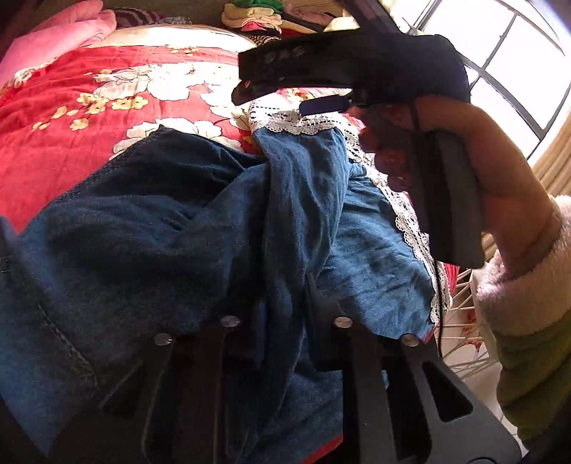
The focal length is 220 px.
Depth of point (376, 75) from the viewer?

About 84mm.

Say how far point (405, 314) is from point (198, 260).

About 160mm.

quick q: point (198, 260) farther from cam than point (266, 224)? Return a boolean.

False

